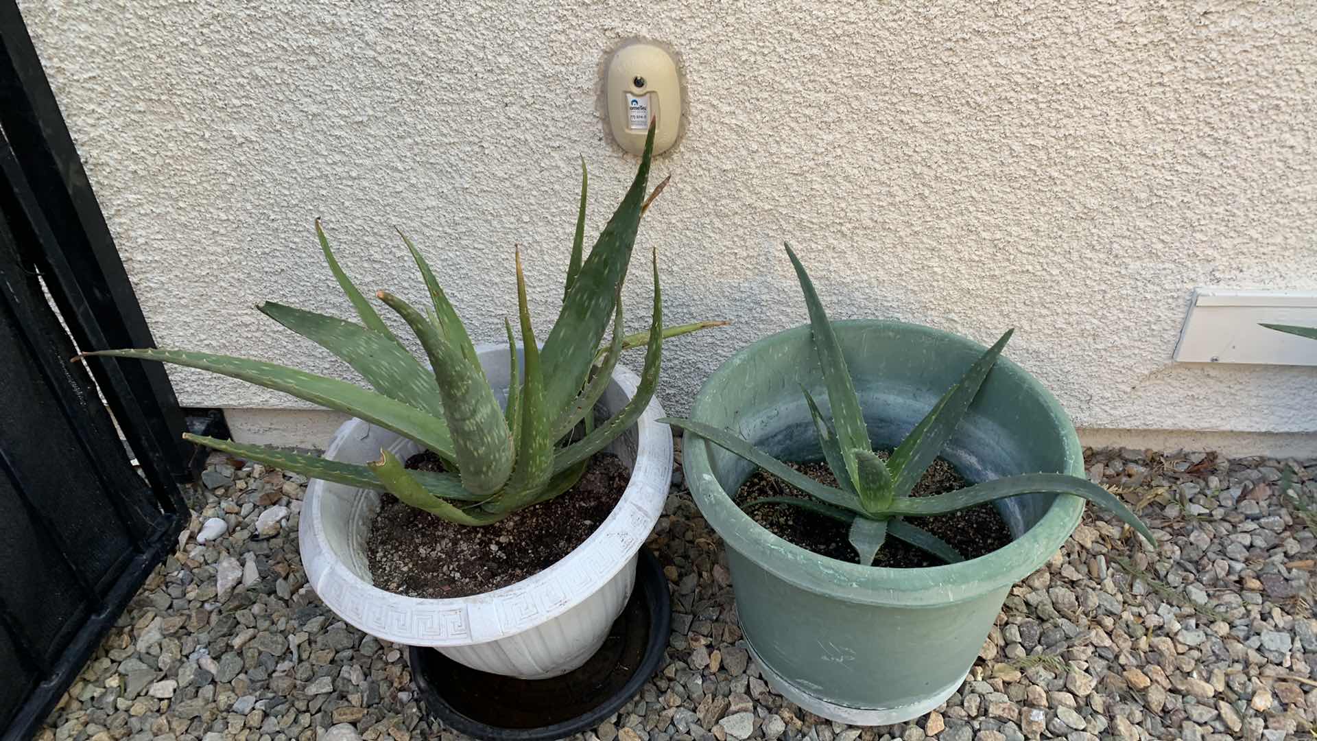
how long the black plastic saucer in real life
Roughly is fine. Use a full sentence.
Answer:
End to end, the black plastic saucer spans about 0.28 metres.
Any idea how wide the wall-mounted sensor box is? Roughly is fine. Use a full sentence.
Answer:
The physical width of the wall-mounted sensor box comes out to 0.08 metres.
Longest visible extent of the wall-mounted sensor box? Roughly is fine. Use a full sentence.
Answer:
Lengthwise, the wall-mounted sensor box comes in at around 0.12 metres.
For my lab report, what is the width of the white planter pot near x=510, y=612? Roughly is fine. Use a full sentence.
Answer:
For the white planter pot near x=510, y=612, the width is 0.33 metres.
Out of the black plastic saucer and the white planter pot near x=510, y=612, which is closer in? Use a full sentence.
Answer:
For the black plastic saucer versus the white planter pot near x=510, y=612, closer to the camera is the white planter pot.
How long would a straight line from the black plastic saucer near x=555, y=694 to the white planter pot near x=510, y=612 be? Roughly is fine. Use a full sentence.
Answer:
The estimated distance from the white planter pot near x=510, y=612 to the black plastic saucer near x=555, y=694 is 0.27 metres.
